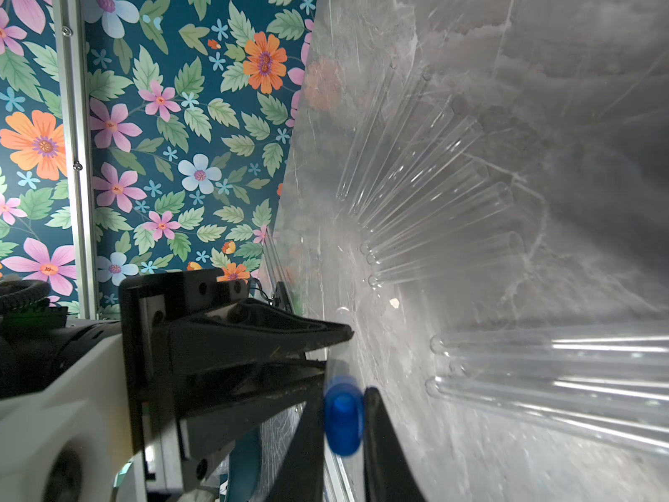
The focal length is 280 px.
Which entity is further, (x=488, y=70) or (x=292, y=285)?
(x=292, y=285)

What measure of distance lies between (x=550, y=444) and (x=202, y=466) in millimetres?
172

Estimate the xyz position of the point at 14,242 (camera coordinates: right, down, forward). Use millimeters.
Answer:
(-678, -18, 601)

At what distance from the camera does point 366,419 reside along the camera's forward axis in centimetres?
7.9

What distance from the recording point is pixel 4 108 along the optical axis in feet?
1.640

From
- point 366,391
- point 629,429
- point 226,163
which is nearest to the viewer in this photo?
point 366,391

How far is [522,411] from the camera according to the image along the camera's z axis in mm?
153

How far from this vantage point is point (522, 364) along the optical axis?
155 millimetres

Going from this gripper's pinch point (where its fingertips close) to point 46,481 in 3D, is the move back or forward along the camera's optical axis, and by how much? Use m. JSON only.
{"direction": "back", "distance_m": 0.022}

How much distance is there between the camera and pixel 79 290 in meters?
0.663

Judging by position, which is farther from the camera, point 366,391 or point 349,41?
point 349,41

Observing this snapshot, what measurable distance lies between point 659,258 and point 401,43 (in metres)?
0.262

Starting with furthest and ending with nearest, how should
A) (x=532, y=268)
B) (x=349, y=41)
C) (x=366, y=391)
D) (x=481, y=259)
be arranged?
(x=349, y=41)
(x=481, y=259)
(x=532, y=268)
(x=366, y=391)

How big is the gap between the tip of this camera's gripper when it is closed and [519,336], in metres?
0.119

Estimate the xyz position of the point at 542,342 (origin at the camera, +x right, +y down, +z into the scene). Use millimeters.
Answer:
(108, 44, 147)

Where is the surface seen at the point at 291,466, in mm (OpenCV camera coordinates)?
(-10, 45, 64)

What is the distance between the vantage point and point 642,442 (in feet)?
0.370

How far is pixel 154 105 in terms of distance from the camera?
0.566 meters

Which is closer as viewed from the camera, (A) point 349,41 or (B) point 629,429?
(B) point 629,429

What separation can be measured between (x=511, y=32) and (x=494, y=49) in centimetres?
1.2

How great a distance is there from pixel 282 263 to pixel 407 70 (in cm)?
40.7

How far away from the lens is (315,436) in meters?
0.073

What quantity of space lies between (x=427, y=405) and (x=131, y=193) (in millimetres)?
709

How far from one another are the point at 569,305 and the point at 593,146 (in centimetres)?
7.2

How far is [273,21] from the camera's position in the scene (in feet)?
1.807

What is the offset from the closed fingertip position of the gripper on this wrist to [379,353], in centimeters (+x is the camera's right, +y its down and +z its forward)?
(4.2, 4.2, 17.4)

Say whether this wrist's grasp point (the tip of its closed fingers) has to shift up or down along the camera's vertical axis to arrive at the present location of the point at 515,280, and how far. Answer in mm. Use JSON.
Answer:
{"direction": "up", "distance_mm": 33}
